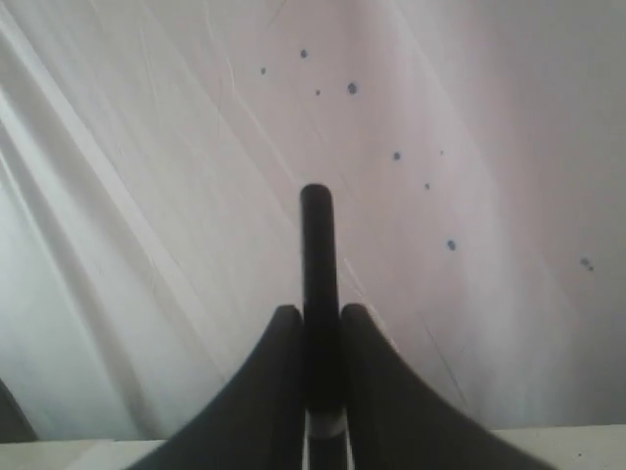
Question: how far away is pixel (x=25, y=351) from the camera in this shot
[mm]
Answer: 1554

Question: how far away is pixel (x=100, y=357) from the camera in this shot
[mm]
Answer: 1184

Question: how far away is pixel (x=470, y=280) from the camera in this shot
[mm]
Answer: 487

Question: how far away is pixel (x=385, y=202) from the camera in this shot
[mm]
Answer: 515

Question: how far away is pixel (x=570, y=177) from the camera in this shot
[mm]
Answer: 389

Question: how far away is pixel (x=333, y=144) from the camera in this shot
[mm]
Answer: 524

